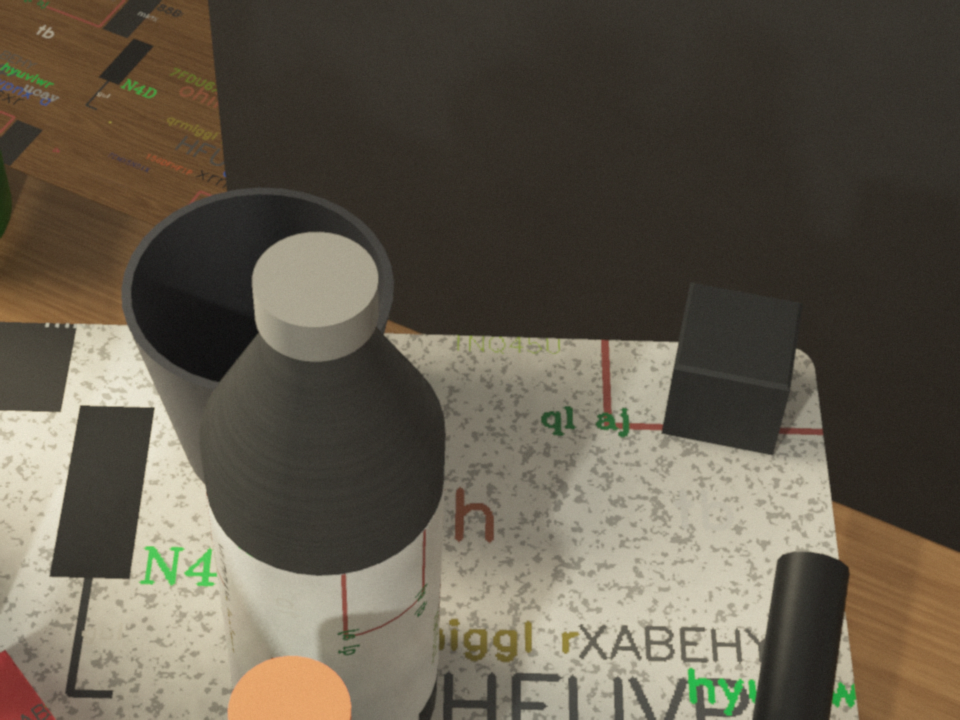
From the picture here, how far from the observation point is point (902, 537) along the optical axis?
0.656 metres

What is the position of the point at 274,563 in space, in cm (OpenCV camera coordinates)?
(-5.4, 5.3, 49.6)

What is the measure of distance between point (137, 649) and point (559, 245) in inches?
23.26

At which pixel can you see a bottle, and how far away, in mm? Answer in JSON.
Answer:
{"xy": [328, 485], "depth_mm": 476}

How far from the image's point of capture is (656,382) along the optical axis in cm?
69.4

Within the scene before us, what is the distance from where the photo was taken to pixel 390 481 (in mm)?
482

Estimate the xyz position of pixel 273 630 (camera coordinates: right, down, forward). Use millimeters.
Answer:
(-57, 75, 525)

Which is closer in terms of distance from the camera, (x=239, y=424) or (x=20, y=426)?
(x=239, y=424)

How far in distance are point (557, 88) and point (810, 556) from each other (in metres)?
0.551

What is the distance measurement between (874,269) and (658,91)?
15.7 centimetres

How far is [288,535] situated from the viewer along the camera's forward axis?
48.4cm

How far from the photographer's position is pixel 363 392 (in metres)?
0.469

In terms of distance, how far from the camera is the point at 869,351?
1.104 metres

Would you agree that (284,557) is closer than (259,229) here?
Yes

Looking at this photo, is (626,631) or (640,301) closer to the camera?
(626,631)

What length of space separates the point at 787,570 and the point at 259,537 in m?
0.166

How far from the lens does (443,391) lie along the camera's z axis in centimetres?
68.8

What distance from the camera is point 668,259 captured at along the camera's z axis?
1.126m
